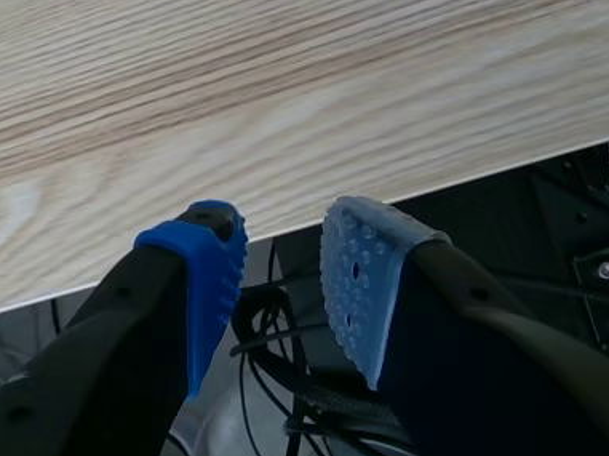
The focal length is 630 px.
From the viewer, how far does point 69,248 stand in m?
0.168

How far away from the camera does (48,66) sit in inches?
6.65

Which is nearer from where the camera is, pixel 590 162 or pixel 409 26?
pixel 409 26

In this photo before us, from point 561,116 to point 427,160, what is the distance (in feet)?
0.114

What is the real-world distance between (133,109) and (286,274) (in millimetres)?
232

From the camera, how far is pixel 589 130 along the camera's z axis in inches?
6.45

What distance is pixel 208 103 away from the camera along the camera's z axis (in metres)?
0.167

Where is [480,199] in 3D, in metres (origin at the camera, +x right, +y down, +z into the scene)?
(0.102, -0.017, 0.381)

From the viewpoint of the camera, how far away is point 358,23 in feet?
0.544

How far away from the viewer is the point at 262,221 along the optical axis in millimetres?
167

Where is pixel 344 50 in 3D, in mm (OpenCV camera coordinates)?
(10, -47, 166)

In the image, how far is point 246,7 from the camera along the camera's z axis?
0.167 meters

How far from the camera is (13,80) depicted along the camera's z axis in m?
0.169

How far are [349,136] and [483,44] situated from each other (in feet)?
0.136

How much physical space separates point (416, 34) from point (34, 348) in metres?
0.800

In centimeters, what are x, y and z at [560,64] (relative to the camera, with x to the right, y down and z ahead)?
(6.4, -4.1, 16.4)

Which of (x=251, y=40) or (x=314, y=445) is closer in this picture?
(x=251, y=40)

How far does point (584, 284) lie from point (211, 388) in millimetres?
572

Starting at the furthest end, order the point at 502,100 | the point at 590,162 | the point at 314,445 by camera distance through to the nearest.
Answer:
1. the point at 314,445
2. the point at 590,162
3. the point at 502,100

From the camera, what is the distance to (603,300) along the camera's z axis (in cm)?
36.8

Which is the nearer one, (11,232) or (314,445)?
(11,232)

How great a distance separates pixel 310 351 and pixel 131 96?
25.3cm

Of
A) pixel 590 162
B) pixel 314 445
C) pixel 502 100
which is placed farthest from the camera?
pixel 314 445
